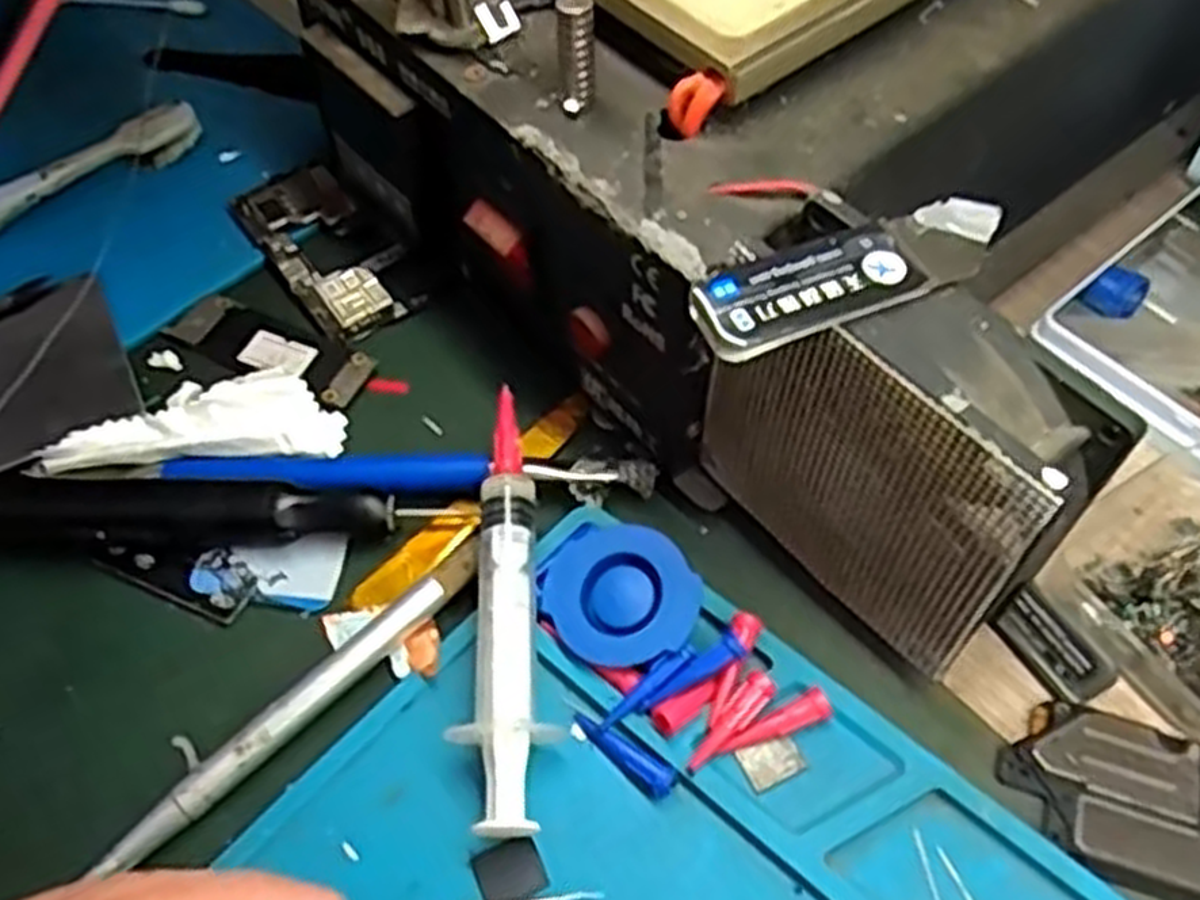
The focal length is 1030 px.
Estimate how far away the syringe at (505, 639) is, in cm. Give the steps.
Endpoints: (502, 385), (531, 837)
True size ≈ 10.9 cm
Apparent size = √((531 - 502)² + (837 - 385)²) = 453 px
Depth = focal length · true size / apparent size = 1030 · 10.9 / 453 = 24.8 cm
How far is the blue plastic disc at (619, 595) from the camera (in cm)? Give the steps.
Endpoints: (537, 595), (703, 595)
True size ≈ 4.0 cm
Apparent size = 703 - 537 = 166 px
Depth = focal length · true size / apparent size = 1030 · 4.0 / 166 = 24.8 cm
